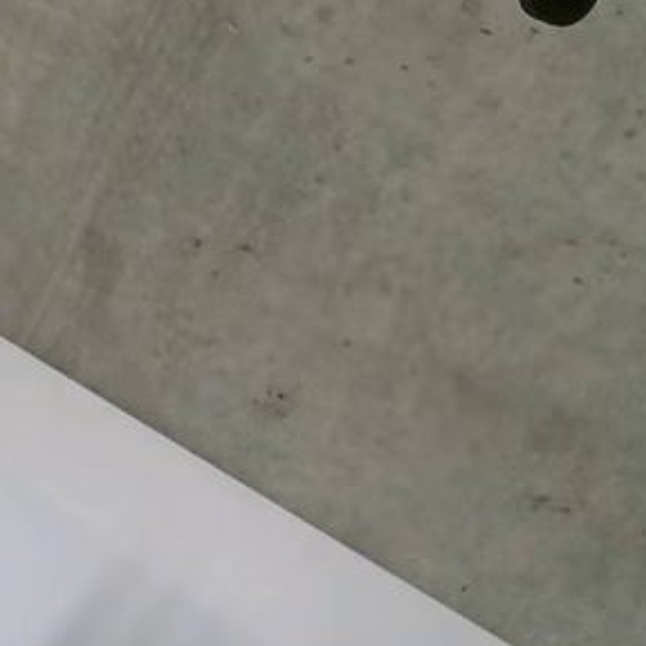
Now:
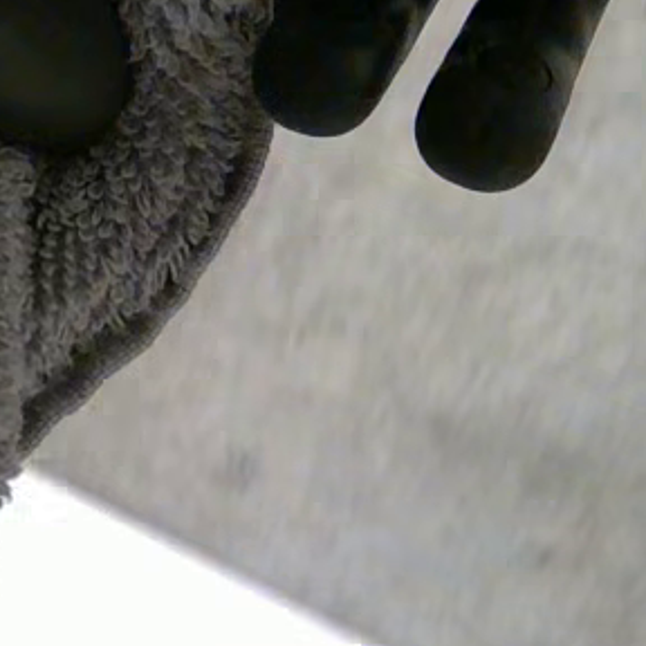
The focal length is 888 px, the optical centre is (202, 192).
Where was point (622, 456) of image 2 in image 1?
[617, 421]
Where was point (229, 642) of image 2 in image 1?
[259, 549]
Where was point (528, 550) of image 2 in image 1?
[525, 495]
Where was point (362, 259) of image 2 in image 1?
[410, 228]
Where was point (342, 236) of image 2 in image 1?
[394, 206]
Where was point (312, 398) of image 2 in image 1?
[351, 346]
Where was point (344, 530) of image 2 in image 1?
[365, 464]
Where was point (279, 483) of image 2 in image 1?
[311, 418]
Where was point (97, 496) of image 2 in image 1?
[143, 416]
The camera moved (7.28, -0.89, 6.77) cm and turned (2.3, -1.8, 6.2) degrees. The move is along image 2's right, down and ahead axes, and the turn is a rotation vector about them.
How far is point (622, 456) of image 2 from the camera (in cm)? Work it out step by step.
Match in image 1: (617, 421)
Lens distortion: small
With the camera's turn undone = (617, 421) rotated by (-2.3, 1.8, -6.2) degrees = (681, 414)
Shift in x = 681 − 622 = 59 px
Pixels from centre = 681 − 202 = 479 px
Depth = (focal length × move right − pixels from centre × move ahead) ÷ shift = (888 × 7.28 − 479 × 6.77) ÷ 59 = (6464.64 − 3242.83) ÷ 59 = 3221.81 ÷ 59 = 54.6 cm
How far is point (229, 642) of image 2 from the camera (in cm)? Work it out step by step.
Match in image 1: (259, 549)
Lens distortion: small
With the camera's turn undone = (259, 549) rotated by (-2.3, 1.8, -6.2) degrees = (329, 582)
Shift in x = 329 − 229 = 100 px
Pixels from centre = 329 − 202 = 127 px
Depth = (focal length × move right − pixels from centre × move ahead) ÷ shift = (888 × 7.28 − 127 × 6.77) ÷ 100 = (6464.64 − 859.79) ÷ 100 = 5604.85 ÷ 100 = 56.0 cm
